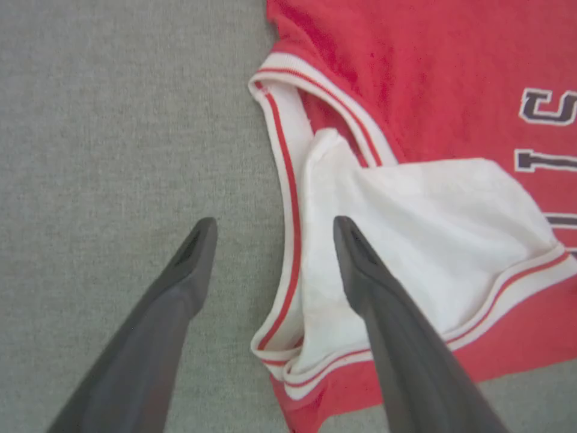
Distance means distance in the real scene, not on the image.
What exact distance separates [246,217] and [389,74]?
114 mm

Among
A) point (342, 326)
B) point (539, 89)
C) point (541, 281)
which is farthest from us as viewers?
point (539, 89)

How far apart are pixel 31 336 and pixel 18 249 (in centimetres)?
4.5

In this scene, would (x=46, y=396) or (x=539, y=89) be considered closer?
(x=46, y=396)

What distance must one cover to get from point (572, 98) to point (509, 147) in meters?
0.06

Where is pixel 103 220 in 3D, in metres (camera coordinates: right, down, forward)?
(-0.097, 0.002, 0.145)

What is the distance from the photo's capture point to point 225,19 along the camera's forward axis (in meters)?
0.17

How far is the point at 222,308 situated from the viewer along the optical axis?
0.487 ft

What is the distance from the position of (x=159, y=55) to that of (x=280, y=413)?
20.6 centimetres

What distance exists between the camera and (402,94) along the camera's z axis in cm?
16.6

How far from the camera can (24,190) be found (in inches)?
5.61

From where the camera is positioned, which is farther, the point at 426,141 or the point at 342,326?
the point at 426,141

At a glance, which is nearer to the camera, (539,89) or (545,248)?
(545,248)

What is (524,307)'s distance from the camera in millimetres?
159

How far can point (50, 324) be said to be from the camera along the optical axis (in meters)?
0.14

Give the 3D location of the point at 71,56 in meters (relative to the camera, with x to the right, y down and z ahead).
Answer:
(-0.127, -0.094, 0.154)

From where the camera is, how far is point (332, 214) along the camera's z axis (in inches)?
5.60

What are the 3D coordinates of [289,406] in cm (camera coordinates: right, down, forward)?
(0.0, 8.8, 13.8)

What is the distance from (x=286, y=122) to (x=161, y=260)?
0.10 m

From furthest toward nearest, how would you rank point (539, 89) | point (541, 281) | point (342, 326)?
point (539, 89) → point (541, 281) → point (342, 326)

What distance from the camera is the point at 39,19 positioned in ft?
0.51

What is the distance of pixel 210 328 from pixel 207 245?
0.07 metres

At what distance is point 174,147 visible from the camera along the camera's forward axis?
15.3 cm
